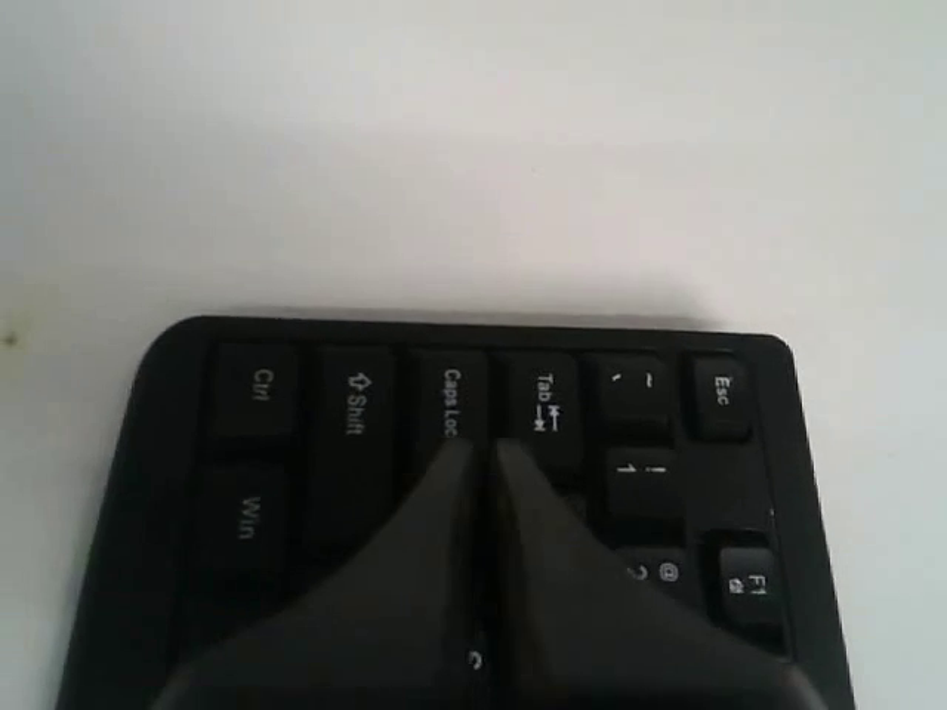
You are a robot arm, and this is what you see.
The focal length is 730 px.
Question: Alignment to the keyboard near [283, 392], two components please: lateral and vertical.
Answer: Depth aside, aligning with the keyboard needs a move of 3.9 cm left and 1.0 cm up.

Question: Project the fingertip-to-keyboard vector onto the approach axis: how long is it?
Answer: The along-axis distance from the fingertips to the keyboard works out to 3.1 cm.

